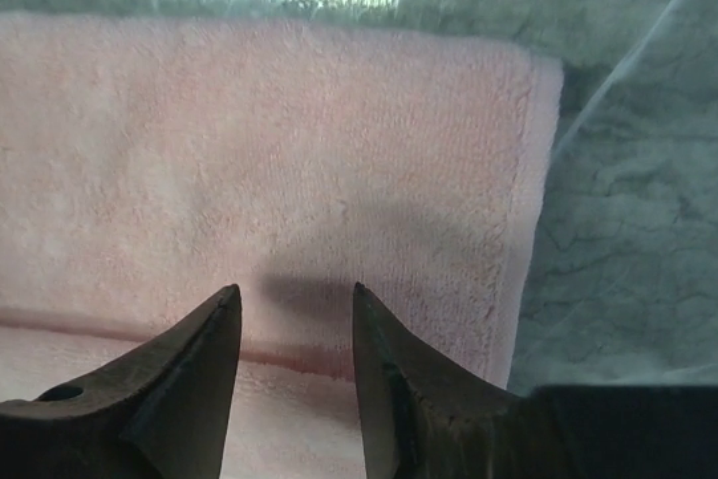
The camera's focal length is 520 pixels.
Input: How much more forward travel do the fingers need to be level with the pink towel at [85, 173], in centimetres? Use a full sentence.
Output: Depth-wise, along the approach, the pink towel at [85, 173] lies in front of the fingers by 4.5 centimetres.
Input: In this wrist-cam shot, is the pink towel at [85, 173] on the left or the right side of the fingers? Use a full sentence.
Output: To line up with the pink towel at [85, 173], the gripper must shift left.
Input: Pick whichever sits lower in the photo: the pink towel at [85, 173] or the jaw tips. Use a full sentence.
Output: In the photo, the jaw tips appear lower than the pink towel at [85, 173].
